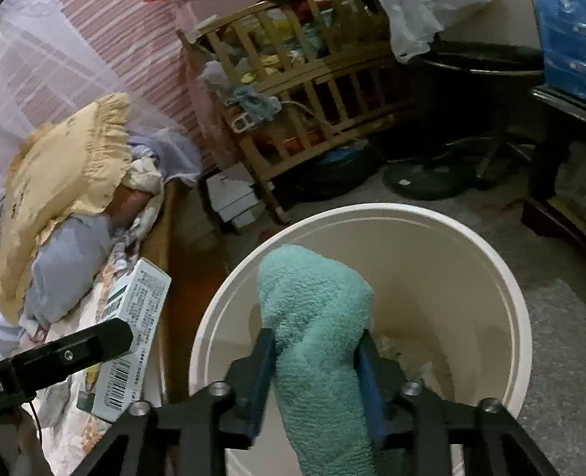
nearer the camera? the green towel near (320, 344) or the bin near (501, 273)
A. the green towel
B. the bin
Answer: A
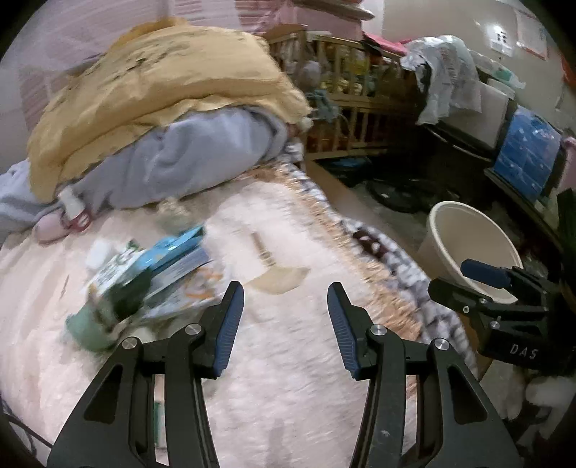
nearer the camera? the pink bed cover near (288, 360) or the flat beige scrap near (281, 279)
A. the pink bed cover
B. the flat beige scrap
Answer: A
